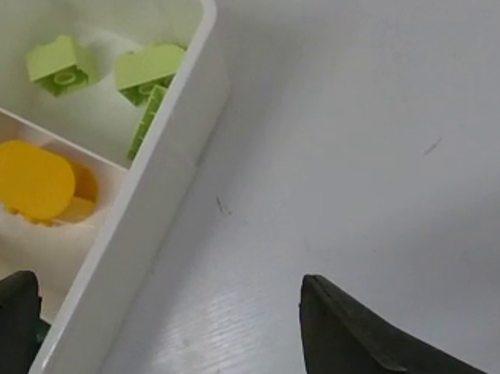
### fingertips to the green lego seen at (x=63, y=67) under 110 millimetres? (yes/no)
No.

